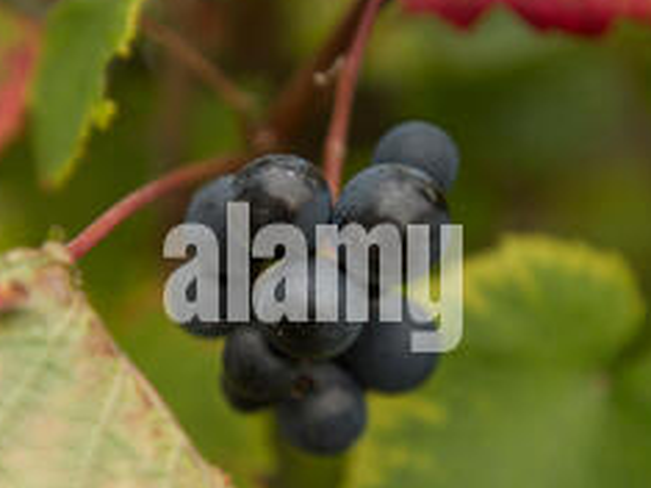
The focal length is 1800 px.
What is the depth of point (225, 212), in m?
0.244
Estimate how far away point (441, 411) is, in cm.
31.1
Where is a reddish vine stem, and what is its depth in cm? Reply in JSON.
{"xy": [353, 79], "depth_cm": 25.4}
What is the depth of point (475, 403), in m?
0.313
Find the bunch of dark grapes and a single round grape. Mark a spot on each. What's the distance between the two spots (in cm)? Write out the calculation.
Bunch of dark grapes: at (325, 289), depth ≈ 22.6 cm
Single round grape: at (391, 209), depth ≈ 23.4 cm
Offset across the image ≈ 1.4 cm
Depth offset = 23.4 - 22.6 = 0.8 cm
Straight-line distance = √(offset across the image² + depth offset²) = √(1.4² + 0.8²) = 1.6 cm
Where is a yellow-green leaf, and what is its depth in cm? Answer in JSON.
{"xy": [547, 475], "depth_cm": 30.2}
